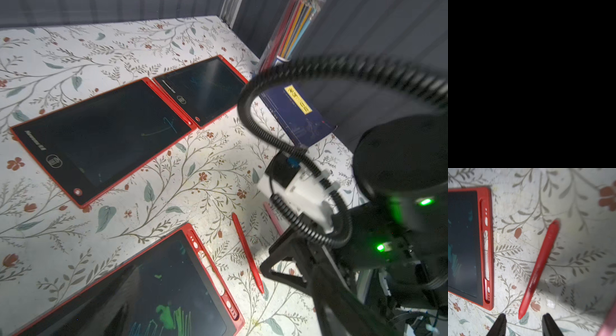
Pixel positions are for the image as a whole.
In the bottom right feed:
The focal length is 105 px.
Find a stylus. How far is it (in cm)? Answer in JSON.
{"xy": [540, 266], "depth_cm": 10.5}
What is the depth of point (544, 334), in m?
0.092
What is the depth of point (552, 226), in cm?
9.2
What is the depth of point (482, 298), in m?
0.148
